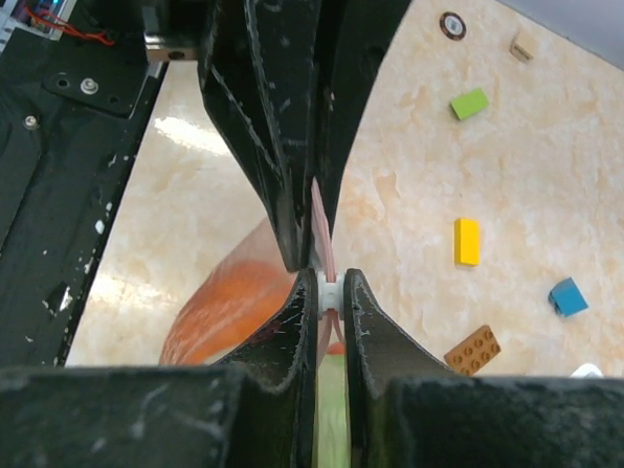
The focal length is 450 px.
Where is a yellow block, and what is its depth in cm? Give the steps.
Pixel: (466, 226)
Endpoints: (467, 219), (467, 264)
Span in the image = 264 − 219 = 45 px
True span ≈ 5.0 cm
Depth = focal length × true span / span in the image = 450 × 5.0 / 45 = 50.0 cm
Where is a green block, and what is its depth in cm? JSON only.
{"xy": [472, 102], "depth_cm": 54.7}
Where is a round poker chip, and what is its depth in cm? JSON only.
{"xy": [453, 27], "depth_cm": 58.1}
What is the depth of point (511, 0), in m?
0.689
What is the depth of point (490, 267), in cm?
52.2
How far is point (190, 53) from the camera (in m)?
0.168
